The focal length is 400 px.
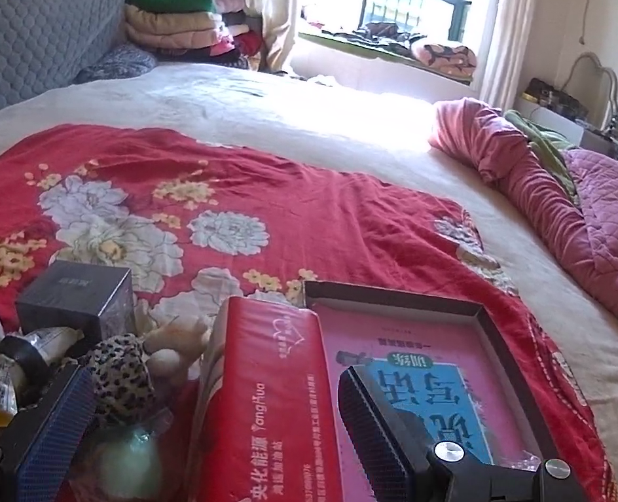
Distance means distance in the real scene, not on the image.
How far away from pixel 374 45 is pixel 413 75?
0.38 metres

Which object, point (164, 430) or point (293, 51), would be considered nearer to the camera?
point (164, 430)

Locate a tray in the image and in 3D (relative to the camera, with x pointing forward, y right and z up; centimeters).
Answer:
[425,332], at (42.1, 12.8, -8.6)

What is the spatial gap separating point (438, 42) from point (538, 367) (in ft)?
9.95

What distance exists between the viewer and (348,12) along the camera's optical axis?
3181mm

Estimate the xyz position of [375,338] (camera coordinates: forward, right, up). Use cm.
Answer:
(39.4, 6.8, -8.6)

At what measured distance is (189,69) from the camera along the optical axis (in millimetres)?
1559

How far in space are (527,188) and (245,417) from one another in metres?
0.91

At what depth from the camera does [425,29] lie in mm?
3312

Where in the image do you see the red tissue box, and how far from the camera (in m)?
(259,443), 0.181 m

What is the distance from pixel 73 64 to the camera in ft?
3.81

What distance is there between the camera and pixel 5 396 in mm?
175

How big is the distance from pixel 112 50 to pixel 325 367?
5.687 ft

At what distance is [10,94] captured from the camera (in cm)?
83.8

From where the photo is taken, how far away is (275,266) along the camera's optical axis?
466 millimetres

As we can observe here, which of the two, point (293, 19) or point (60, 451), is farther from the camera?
point (293, 19)

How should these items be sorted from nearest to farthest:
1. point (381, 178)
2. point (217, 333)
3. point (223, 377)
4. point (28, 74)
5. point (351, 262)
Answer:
point (223, 377) < point (217, 333) < point (351, 262) < point (381, 178) < point (28, 74)

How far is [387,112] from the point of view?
1518 mm

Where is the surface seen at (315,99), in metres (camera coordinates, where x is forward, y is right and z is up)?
(1.413, 0.040, 0.549)
